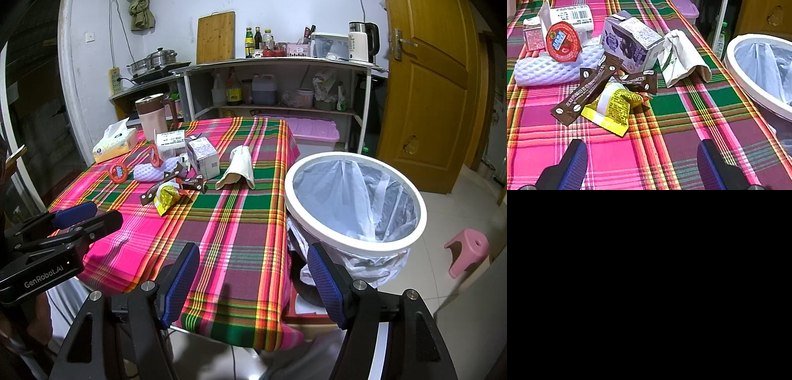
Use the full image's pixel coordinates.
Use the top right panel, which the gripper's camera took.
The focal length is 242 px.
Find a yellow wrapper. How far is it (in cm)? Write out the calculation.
Position in the image: (614, 110)
Opposite edges: (601, 127), (624, 86)
Size in the image = √((624 − 601)² + (127 − 86)²) = 47 px
True size ≈ 4.6 cm
Distance from the camera = focal length × true size ÷ size in the image = 242 × 4.6 ÷ 47 = 23.7 cm
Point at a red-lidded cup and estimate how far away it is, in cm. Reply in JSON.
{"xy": [563, 42], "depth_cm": 25.3}
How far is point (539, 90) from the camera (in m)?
0.267
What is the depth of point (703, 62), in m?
0.280
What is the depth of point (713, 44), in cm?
120.0
